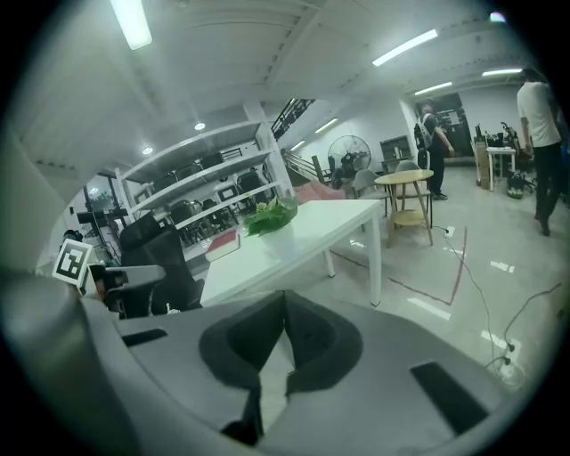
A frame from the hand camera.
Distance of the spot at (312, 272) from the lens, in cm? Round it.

I'd say 136 cm.

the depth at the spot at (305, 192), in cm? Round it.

Depth: 214 cm.

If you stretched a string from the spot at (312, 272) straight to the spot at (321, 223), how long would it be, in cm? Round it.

I get 98 cm.

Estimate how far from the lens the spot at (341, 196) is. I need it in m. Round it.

Estimated at 1.83 m.

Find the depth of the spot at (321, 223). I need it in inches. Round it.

The camera is 21 in from the spot at (321, 223).

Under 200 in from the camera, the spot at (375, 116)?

Yes.

